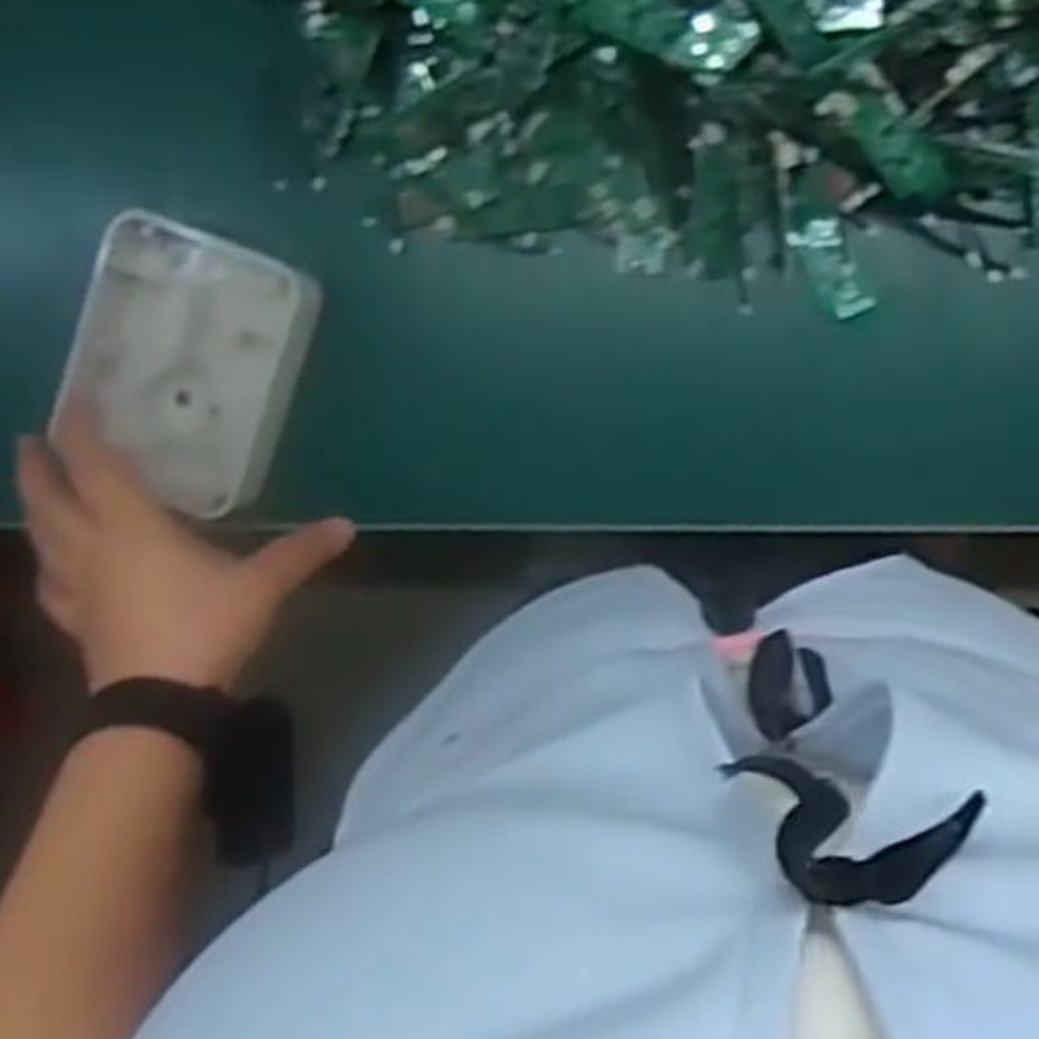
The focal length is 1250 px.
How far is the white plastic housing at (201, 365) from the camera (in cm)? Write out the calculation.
Edges: (250, 247), (163, 505)
True size ≈ 13.2 cm
Size in the image = √((250 - 163)² + (505 - 247)²) = 272 px
Depth = focal length × true size / size in the image = 1250 × 13.2 / 272 = 60.7 cm
